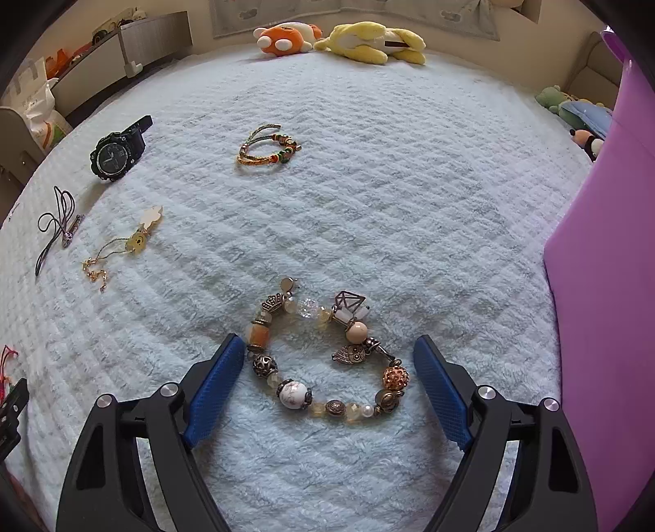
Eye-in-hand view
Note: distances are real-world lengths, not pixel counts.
* **Euclidean the spot at pixel (380, 65)–the spot at pixel (118, 285):** 21.7 inches
* **the spot at pixel (309, 316) → the spot at pixel (131, 255) length:** 4.8 inches
* **the spot at pixel (448, 477) z-depth:** 2.9 inches
